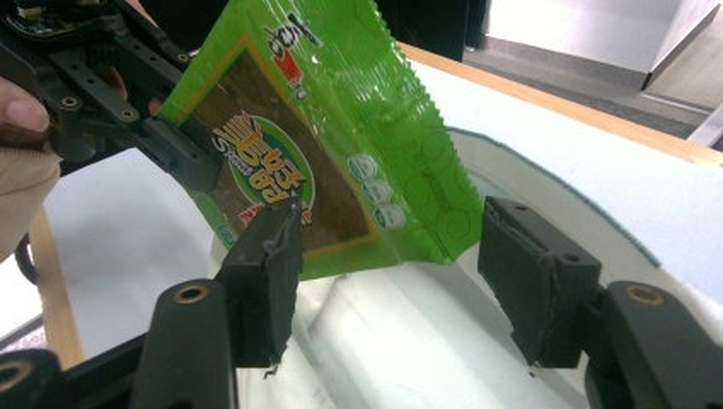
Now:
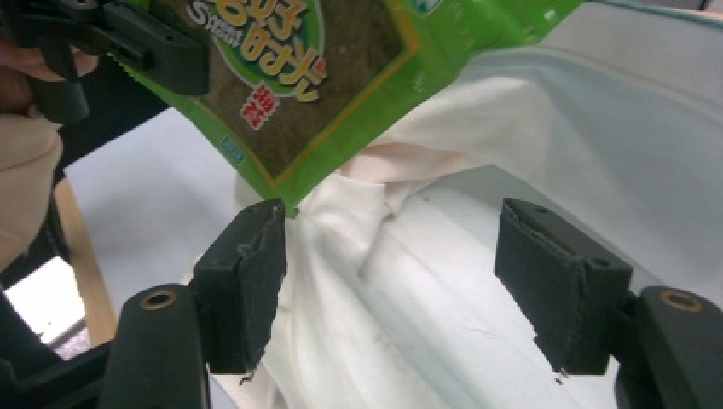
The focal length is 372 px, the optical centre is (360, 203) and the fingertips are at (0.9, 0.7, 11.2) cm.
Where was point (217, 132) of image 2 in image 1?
[216, 218]
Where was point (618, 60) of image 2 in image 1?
[517, 189]
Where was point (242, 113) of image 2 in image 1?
[241, 216]
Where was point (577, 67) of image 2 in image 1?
[491, 184]
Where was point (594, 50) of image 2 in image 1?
[501, 177]
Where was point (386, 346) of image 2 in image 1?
[322, 400]
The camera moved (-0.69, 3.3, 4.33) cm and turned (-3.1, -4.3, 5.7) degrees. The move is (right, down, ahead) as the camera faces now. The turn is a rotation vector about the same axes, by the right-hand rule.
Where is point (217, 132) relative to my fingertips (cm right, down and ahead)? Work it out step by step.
Match in image 1: (216, 218)
Lens distortion: small
With the camera's turn undone = (216, 218) rotated by (3.1, 4.3, -5.7) degrees = (249, 210)
Shift in y = 210 - 132 = 78 px
Pixels from centre = 210 - 203 = 7 px
Depth = (focal length * move down - pixels from centre * move ahead) / shift = (372 * 3.3 - 7 * 4.33) / 78 = (1227.6 - 30.31) / 78 = 1197.29 / 78 = 15.3 cm
Right of the camera = (x - centre x) * depth / focal length = (217 - 360) * 15.3 / 372 = -5.9 cm
Down from the camera = (y - centre y) * depth / focal length = (132 - 203) * 15.3 / 372 = -2.9 cm
From the fingertips = (right, down, depth) - fingertips = (-5.9, -2.9, 15.3) - (0.9, 0.7, 11.2) = (-6.8, -3.6, 4.1) cm
Between the fingers? no
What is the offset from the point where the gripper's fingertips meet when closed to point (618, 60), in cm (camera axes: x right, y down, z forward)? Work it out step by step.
Match in image 1: (517, 189)
Lens distortion: small
With the camera's turn undone = (517, 189) rotated by (3.1, 4.3, -5.7) degrees = (549, 150)
Shift in y = 150 - 60 = 90 px
Pixels from centre = 150 - 203 = -53 px
Depth = (focal length * move down - pixels from centre * move ahead) / shift = (372 * 3.3 - (-53) * 4.33) / 90 = (1227.6 - (-229.49)) / 90 = 1457.09 / 90 = 16.2 cm
Right of the camera = (x - centre x) * depth / focal length = (618 - 360) * 16.2 / 372 = 11.2 cm
Down from the camera = (y - centre y) * depth / focal length = (60 - 203) * 16.2 / 372 = -6.2 cm
From the fingertips = (right, down, depth) - fingertips = (11.2, -6.2, 16.2) - (0.9, 0.7, 11.2) = (10.3, -6.9, 5.0) cm
Between the fingers? no
